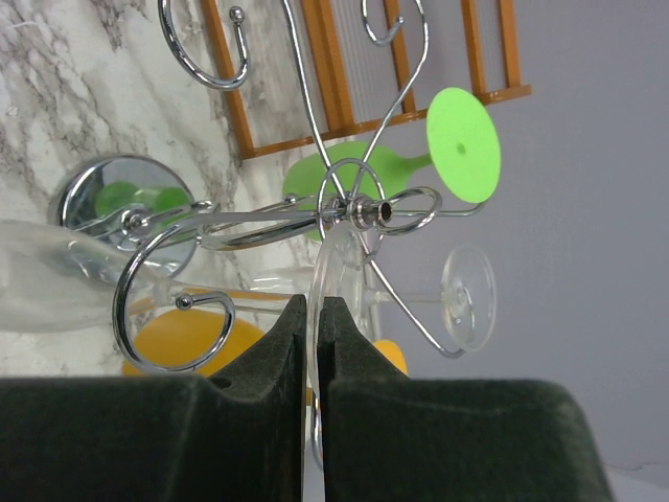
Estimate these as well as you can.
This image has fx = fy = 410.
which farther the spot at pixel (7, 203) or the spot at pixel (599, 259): The spot at pixel (599, 259).
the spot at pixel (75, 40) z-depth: 397 millimetres.
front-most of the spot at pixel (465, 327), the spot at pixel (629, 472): The spot at pixel (465, 327).
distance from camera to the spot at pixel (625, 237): 477 millimetres.
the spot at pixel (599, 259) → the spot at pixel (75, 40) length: 625 millimetres.
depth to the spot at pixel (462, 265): 271 millimetres.
